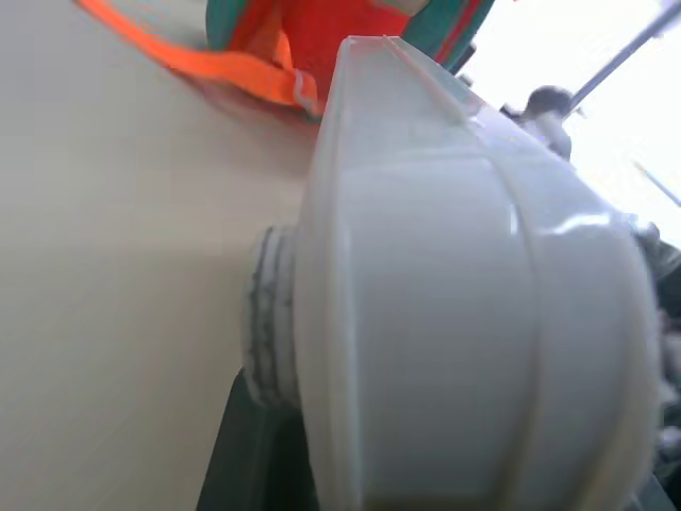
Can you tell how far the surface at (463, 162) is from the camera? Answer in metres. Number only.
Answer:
0.061
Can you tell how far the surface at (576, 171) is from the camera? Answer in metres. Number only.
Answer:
0.064
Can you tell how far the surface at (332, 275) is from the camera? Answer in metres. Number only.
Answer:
0.051
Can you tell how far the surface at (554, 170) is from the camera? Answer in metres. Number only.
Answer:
0.062
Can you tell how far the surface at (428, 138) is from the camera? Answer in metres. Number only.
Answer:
0.067
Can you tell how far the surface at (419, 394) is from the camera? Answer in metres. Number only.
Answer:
0.050
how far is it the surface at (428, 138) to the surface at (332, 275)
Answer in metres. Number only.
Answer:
0.030
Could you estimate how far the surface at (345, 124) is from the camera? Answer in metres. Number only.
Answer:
0.074
